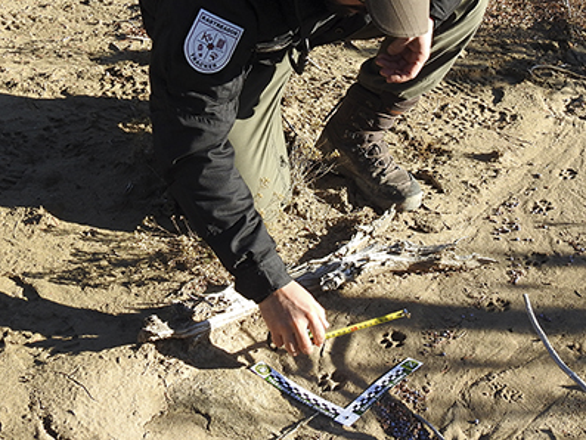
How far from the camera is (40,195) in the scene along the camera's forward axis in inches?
131

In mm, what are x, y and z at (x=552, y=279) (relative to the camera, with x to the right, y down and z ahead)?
(1024, 235, 3082)

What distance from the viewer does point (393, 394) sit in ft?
8.85

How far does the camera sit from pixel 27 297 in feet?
9.58

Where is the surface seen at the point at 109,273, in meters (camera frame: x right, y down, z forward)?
(-0.70, 0.20, 3.05)

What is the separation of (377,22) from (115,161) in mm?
1765

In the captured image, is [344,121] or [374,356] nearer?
[374,356]

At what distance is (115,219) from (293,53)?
3.45 ft

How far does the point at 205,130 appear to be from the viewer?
225cm

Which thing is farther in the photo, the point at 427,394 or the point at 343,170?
the point at 343,170

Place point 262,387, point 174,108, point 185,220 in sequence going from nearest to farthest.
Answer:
point 174,108, point 262,387, point 185,220

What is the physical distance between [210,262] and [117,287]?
1.21ft

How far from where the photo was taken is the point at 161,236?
3228 mm

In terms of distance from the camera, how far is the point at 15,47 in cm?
421

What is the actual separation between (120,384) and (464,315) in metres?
1.26

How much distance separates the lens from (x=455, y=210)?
3.45 meters

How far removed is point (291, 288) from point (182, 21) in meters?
0.83

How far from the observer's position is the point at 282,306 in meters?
2.33

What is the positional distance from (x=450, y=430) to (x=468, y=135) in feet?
5.80

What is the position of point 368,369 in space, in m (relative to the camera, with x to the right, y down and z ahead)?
(0.27, 0.53, 2.79)

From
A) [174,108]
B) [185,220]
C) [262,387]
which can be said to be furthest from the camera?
[185,220]

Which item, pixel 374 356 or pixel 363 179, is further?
pixel 363 179

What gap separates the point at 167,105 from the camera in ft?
7.36
